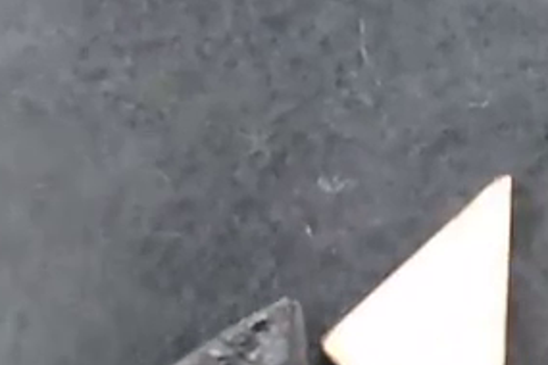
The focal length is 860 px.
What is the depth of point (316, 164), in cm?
12.2
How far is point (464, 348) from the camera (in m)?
0.116
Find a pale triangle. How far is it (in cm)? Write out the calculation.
Position in the image: (420, 344)
Opposite edges: (323, 346), (504, 353)
Size in pixels = sqrt((504 - 323)**2 + (353 - 346)**2) = 181 px
Real size ~ 2.5 cm
Distance from the camera = focal length * real size / size in pixels = 860 * 2.5 / 181 = 11.9 cm
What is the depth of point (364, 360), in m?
0.117
